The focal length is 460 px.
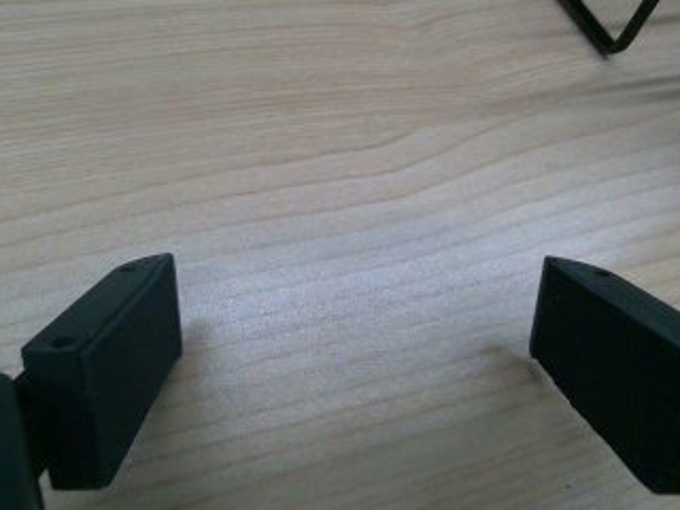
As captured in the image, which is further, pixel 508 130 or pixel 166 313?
pixel 508 130

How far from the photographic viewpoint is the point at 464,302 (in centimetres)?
11.3

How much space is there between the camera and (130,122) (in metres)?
0.132

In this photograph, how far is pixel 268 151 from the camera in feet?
0.429

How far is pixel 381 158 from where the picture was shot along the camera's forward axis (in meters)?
0.133

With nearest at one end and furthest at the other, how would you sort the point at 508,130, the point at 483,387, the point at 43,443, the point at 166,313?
1. the point at 43,443
2. the point at 166,313
3. the point at 483,387
4. the point at 508,130

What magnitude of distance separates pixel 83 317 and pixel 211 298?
44mm

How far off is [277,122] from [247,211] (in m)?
0.033

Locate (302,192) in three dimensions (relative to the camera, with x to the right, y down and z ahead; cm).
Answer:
(-1.0, -1.7, 12.5)

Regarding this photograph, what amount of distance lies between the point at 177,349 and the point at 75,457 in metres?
0.038

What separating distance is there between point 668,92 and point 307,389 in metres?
0.151

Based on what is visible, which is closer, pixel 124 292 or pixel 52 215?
pixel 124 292

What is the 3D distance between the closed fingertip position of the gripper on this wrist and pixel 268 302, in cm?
2.1

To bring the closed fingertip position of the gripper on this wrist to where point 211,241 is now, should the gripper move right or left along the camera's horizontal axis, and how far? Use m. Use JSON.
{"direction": "left", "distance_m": 0.035}

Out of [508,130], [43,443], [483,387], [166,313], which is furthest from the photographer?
[508,130]

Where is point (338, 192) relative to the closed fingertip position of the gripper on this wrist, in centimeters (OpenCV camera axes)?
(-0.3, -2.5, 1.2)

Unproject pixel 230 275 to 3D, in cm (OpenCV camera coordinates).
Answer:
(-2.7, 0.5, 11.1)

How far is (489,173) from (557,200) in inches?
0.77

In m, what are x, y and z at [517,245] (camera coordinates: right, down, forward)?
(0.046, -0.002, 0.122)

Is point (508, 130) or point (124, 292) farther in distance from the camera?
point (508, 130)

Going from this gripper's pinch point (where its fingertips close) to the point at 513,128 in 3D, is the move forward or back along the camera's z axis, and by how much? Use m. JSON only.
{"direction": "forward", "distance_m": 0.028}

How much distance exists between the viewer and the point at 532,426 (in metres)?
0.100

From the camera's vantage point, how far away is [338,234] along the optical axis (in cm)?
11.9

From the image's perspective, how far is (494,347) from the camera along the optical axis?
0.353 feet

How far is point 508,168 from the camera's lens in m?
0.134

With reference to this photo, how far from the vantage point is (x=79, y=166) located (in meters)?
0.123

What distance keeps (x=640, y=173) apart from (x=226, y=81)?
12.6 cm
